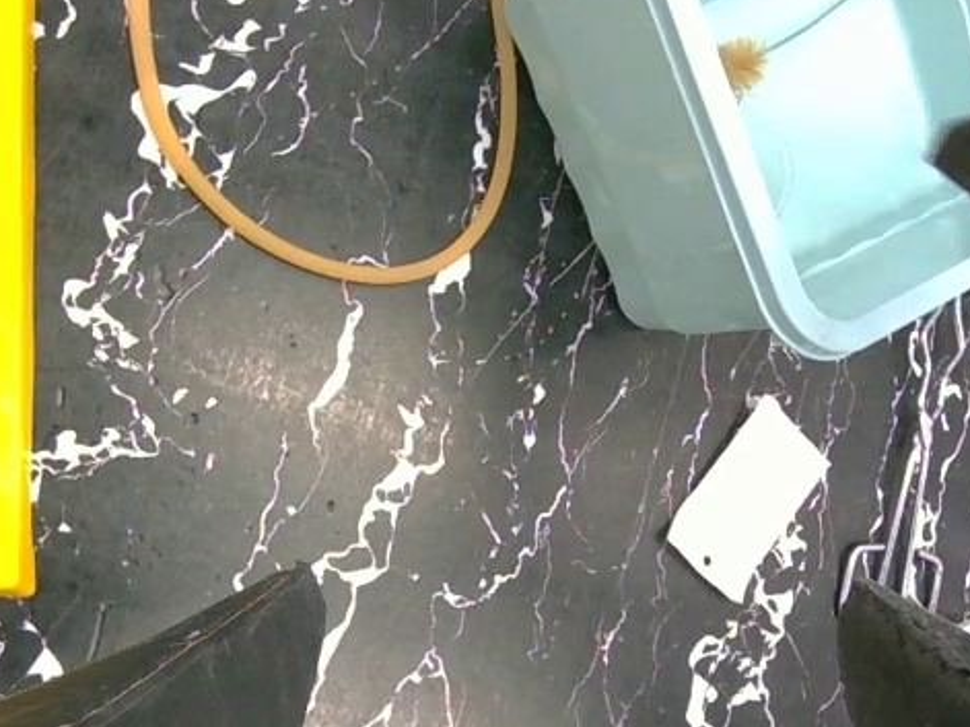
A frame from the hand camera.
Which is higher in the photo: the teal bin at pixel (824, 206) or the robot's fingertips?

the teal bin at pixel (824, 206)

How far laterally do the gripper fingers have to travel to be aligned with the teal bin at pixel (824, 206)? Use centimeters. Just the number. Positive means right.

+13.2

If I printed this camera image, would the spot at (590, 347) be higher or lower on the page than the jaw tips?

higher

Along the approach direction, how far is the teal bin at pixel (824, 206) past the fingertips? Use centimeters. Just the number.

34.7

